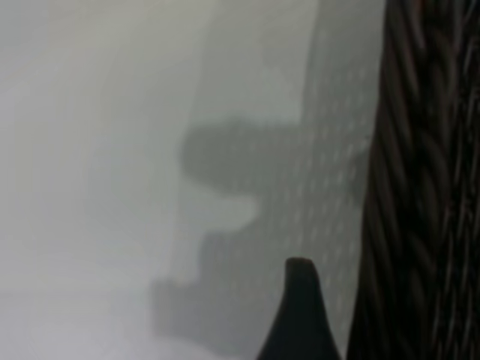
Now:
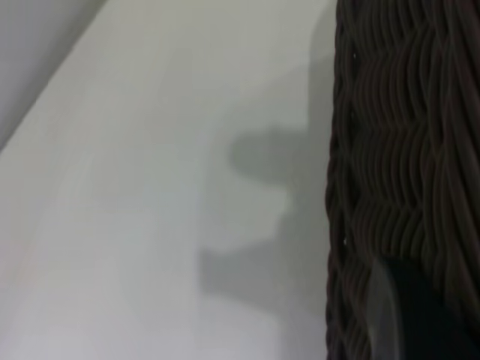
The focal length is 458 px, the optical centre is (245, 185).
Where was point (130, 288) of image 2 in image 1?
[8, 246]
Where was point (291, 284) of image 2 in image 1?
[212, 314]
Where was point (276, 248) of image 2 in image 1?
[211, 263]
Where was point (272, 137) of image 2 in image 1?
[258, 127]
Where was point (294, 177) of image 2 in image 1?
[265, 185]
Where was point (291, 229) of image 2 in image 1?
[238, 246]
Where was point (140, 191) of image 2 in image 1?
[68, 130]
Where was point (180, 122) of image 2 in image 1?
[151, 64]
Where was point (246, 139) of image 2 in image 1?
[225, 116]
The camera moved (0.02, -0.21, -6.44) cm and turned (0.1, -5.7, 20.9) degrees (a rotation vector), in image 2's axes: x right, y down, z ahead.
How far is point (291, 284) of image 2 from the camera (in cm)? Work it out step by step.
In image 1: (212, 314)
Lens distortion: small
With the camera's turn undone = (212, 314) rotated by (-0.1, 5.7, -20.9) degrees = (305, 310)
Parallax in y = 310 − 284 = 26 px
Pixels from centre = 310 − 185 = 125 px
Depth = (focal length × move down − pixels from centre × move ahead) / parallax = (458 × (-0.21) − 125 × (-6.44)) / 26 = (-96.18 − (-805)) / 26 = 708.82 / 26 = 27.3 cm
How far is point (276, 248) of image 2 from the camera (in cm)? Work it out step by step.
In image 1: (211, 263)
Lens distortion: small
With the camera's turn undone = (211, 263) rotated by (-0.1, 5.7, -20.9) degrees = (286, 263)
Parallax in y = 263 − 248 = 15 px
Pixels from centre = 263 − 185 = 78 px
Depth = (focal length × move down − pixels from centre × move ahead) / parallax = (458 × (-0.21) − 78 × (-6.44)) / 15 = (-96.18 − (-502.32)) / 15 = 406.14 / 15 = 27.1 cm
